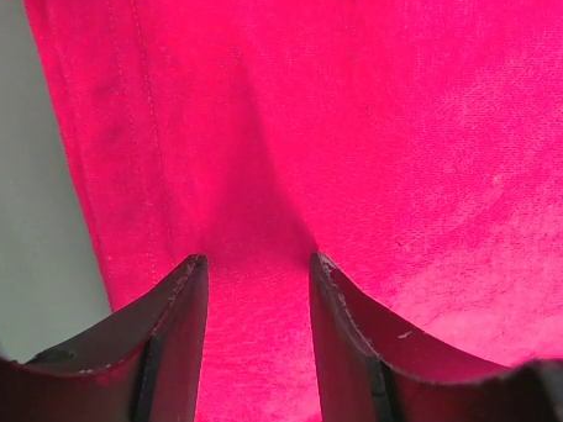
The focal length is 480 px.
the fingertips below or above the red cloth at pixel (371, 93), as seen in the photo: below
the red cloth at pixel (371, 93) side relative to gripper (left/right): right
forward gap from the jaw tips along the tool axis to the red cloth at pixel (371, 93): 2.4 cm
